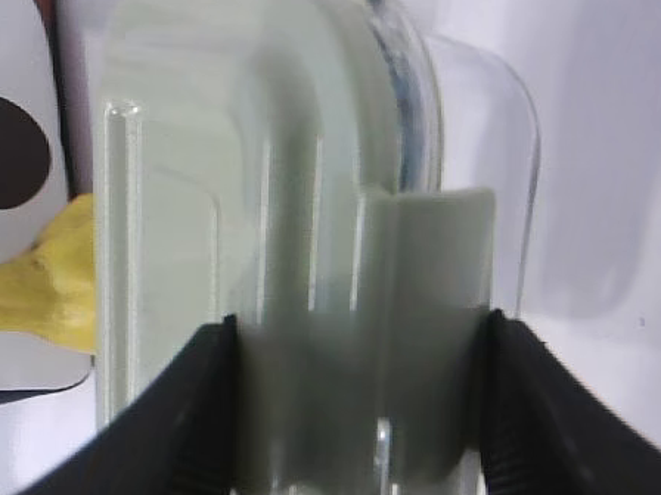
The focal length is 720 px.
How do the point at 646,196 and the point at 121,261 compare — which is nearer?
the point at 121,261

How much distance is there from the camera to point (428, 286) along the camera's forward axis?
10.3 centimetres

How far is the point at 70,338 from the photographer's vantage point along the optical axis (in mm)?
306

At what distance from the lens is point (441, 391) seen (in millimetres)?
109

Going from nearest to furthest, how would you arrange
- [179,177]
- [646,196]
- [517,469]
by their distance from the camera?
[517,469], [179,177], [646,196]

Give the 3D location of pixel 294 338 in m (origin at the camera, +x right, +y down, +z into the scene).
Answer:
(-0.005, 0.014, 0.111)

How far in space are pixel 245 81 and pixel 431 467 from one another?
6.6cm

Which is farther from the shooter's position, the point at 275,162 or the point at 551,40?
the point at 551,40

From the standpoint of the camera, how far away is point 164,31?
0.131 m

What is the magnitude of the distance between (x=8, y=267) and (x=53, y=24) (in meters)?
0.160

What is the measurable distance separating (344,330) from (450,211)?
23mm

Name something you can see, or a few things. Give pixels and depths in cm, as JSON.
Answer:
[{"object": "lunch box", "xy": [272, 181], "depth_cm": 10.9}]

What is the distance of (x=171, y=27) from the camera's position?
0.130 metres

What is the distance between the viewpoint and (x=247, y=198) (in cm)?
11.6

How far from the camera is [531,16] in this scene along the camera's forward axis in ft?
0.701

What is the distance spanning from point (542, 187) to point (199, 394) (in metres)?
0.153

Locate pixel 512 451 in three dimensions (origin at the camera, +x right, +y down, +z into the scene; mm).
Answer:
(24, 27, 96)

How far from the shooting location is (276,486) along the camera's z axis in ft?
0.389
